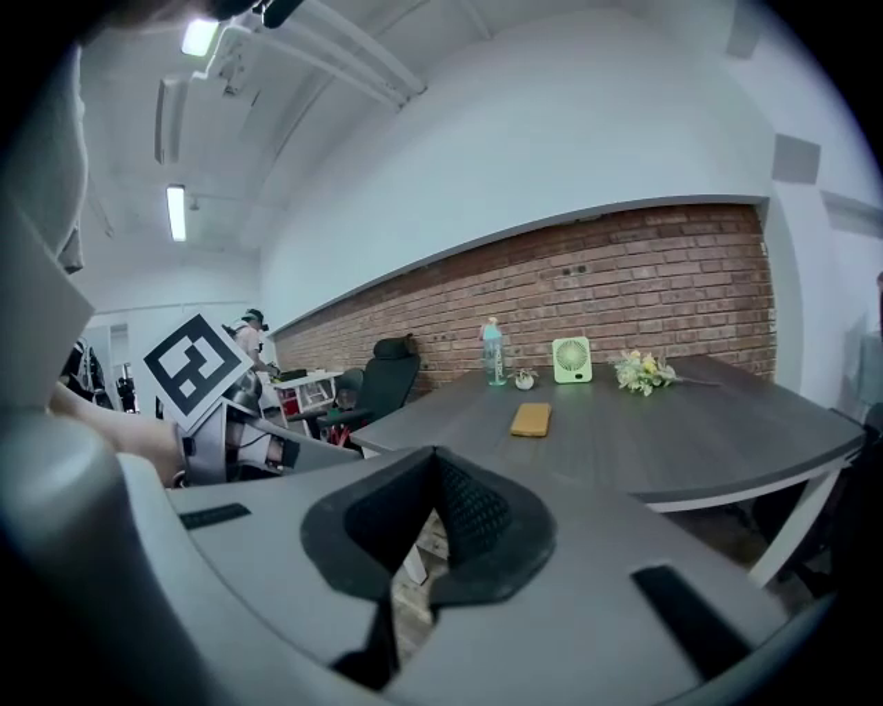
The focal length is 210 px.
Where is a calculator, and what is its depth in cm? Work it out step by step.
Location: (531, 419)
Opposite edges: (513, 419), (548, 419)
Apparent size = 548 - 513 = 35 px
Physical size ≈ 8.0 cm
Distance = focal length × physical size / apparent size = 210 × 8.0 / 35 = 48.0 cm
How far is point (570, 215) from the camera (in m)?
0.723
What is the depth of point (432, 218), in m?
1.050
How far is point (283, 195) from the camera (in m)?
2.031
